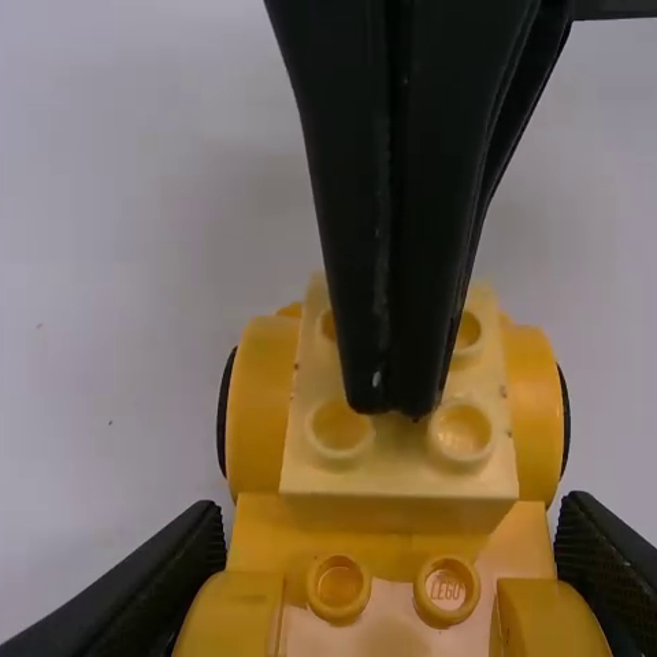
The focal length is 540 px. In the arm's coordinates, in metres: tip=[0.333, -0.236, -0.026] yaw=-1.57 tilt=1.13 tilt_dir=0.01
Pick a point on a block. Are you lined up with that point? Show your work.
Block: pixel (397, 479)
Going straight down, the gripper lands at: (390, 527)
Gap right in the picture ~ 0.001 m
Gap up in the picture ~ -0.002 m
Picture right, in the arm's axes = (cos(yaw), sin(yaw)) = (cos(-1.57), sin(-1.57)) = (0.001, -1.000)
Picture up, in the arm's axes = (-sin(yaw), cos(yaw)) = (1.000, 0.001)
Move = gap right * picture right + gap up * picture up = 0.001 * (0.001, -1.000) + (-0.002) * (1.000, 0.001) = (-0.002, -0.001) m
Goal = tip + move = (0.333, -0.236) + (-0.002, -0.001) = (0.331, -0.237) m
Length of the move = sqrt((-0.002)**2 + (-0.001)**2) = 0.002 m
Lined up (within 0.02 m)? 0.002 < 0.02, so yes
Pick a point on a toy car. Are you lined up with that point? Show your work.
Toy car: pixel (263, 424)
Going straight down, the gripper lands at: (390, 527)
Gap right in the picture ~ -0.021 m
Gap up in the picture ~ 0.010 m
Picture right, in the arm's axes = (cos(yaw), sin(yaw)) = (cos(-1.57), sin(-1.57)) = (0.001, -1.000)
Picture up, in the arm's axes = (-sin(yaw), cos(yaw)) = (1.000, 0.001)
Move = gap right * picture right + gap up * picture up = -0.021 * (0.001, -1.000) + 0.010 * (1.000, 0.001) = (0.010, 0.021) m
Goal = tip + move = (0.333, -0.236) + (0.010, 0.021) = (0.343, -0.215) m
Length of the move = sqrt(0.010**2 + 0.021**2) = 0.023 m
Lined up (within 0.02 m)? 0.023 >= 0.02, so no
